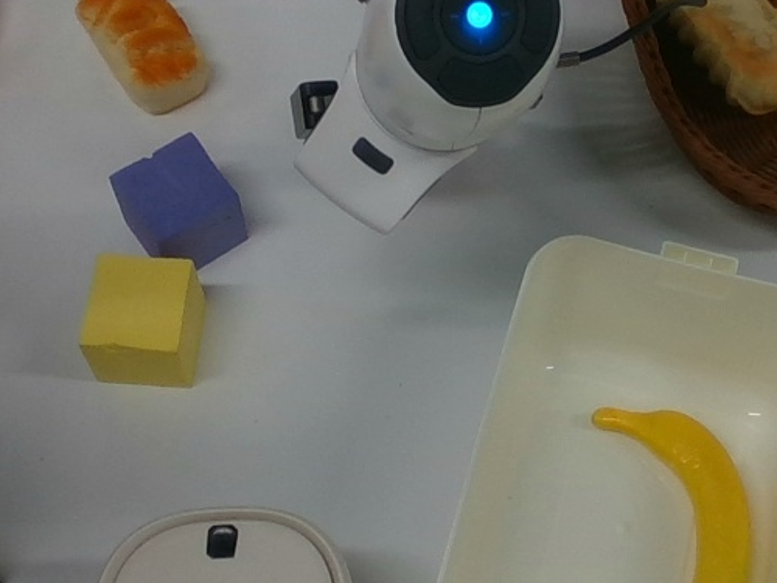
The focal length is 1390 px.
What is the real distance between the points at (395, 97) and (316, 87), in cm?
21.1
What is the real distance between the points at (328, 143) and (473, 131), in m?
0.113
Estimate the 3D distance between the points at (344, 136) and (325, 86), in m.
0.122
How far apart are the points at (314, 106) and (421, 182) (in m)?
0.125
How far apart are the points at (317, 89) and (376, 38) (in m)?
0.228
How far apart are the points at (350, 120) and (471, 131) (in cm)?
10.3
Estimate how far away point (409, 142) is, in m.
0.695
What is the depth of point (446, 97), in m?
0.576
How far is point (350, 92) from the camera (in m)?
0.697
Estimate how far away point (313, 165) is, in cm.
70.9
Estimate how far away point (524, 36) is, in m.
0.567
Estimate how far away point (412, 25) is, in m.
0.562
